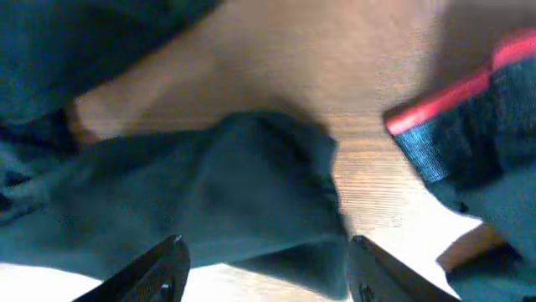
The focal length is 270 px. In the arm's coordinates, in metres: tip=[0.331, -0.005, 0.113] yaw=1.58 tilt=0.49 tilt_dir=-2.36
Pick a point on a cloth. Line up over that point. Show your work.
Cloth: pixel (464, 137)
Spot straight below the gripper: (317, 188)
Offset right in the image ≈ 0.089 m
Offset up in the image ≈ 0.037 m
Image right, in the arm's axes = (cos(yaw), sin(yaw)) = (cos(1.58), sin(1.58)) = (-0.009, 1.000)
Image up, in the arm's axes = (-sin(yaw), cos(yaw)) = (-1.000, -0.009)
Move = offset right · image right + offset up · image up = 0.089 · (-0.009, 1.000) + 0.037 · (-1.000, -0.009) = (-0.038, 0.089) m
New position = tip + move = (0.331, -0.005) + (-0.038, 0.089) = (0.293, 0.084) m
Length of the move = √((-0.038)² + 0.089²) = 0.097 m
Already lined up (within 0.02 m)? 0.097 ≥ 0.02, so no
